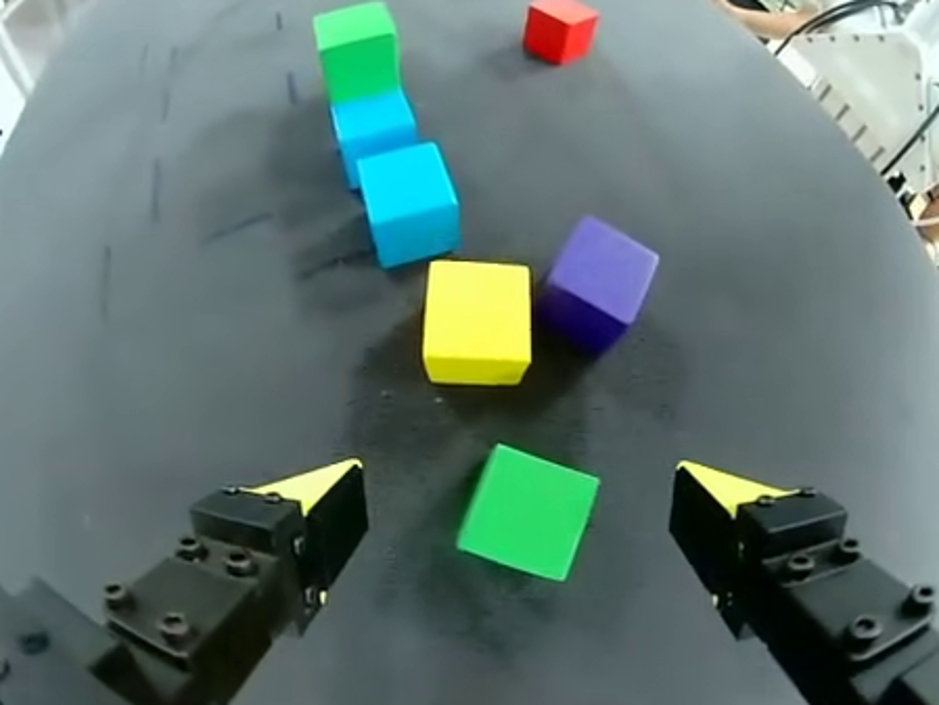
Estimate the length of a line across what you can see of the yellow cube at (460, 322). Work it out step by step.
Actual size ≈ 3.1 cm
Edges: (422, 320), (529, 326)
Size in the image = √((529 - 422)² + (326 - 320)²) = 107 px
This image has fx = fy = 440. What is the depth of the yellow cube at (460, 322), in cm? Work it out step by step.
Distance from the camera = focal length · actual size / size in the image = 440 · 3.1 / 107 = 12.7 cm
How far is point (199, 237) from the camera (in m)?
0.15
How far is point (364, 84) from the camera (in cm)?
15.1
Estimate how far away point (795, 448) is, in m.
0.15
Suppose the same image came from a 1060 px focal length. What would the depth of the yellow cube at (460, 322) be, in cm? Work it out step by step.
Distance from the camera = focal length · actual size / size in the image = 1060 · 3.1 / 107 = 30.7 cm
